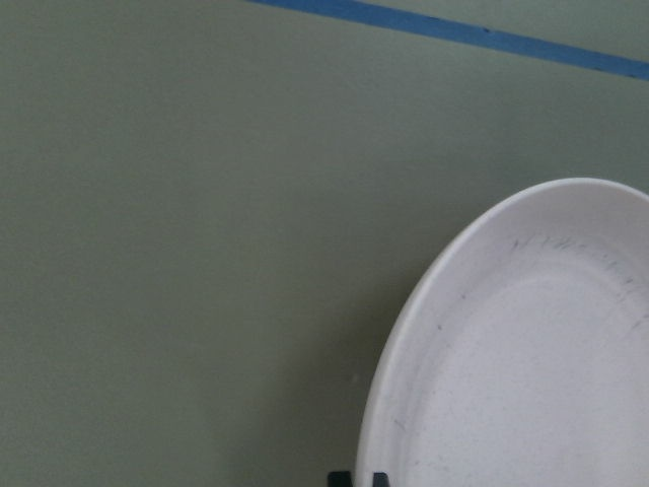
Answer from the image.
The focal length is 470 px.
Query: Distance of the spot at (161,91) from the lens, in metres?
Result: 0.177 metres.
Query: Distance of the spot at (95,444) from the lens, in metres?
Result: 0.164 metres.
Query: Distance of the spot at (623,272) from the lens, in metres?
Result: 0.221 metres.
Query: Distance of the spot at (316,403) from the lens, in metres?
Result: 0.184 metres.
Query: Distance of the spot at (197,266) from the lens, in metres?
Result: 0.177 metres.
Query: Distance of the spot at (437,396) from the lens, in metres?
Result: 0.186 metres.
